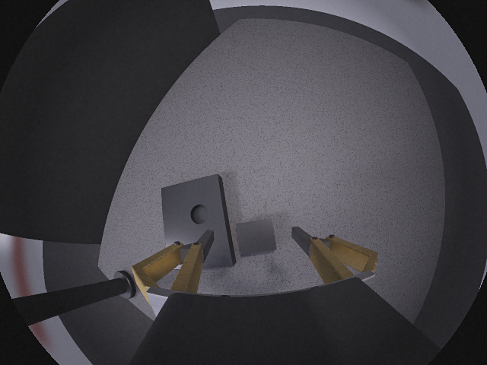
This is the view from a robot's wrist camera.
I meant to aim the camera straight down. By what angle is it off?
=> 18 degrees
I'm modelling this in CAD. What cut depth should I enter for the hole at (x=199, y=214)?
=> 15 millimeters
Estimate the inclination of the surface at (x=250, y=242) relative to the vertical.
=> 90 degrees
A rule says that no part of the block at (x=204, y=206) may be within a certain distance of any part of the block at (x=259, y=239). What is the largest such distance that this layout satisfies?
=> 19 millimeters
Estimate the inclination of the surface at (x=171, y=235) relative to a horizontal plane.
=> 0 degrees
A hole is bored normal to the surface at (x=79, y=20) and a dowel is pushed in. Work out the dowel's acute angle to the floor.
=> 0 degrees
